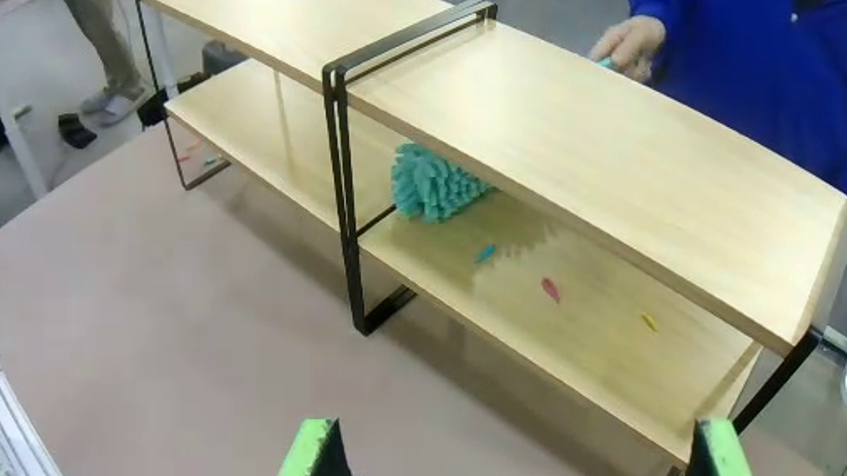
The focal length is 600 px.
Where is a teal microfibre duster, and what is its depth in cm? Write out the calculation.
Position in the image: (433, 187)
Edges: (393, 169), (462, 208)
Span in the image = √((462 − 393)² + (208 − 169)²) = 79 px
Actual span ≈ 8.4 cm
Depth = focal length × actual span ÷ span in the image = 600 × 8.4 ÷ 79 = 63.8 cm
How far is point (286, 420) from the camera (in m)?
0.64
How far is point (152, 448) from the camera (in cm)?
59.0
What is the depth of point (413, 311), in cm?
75.7
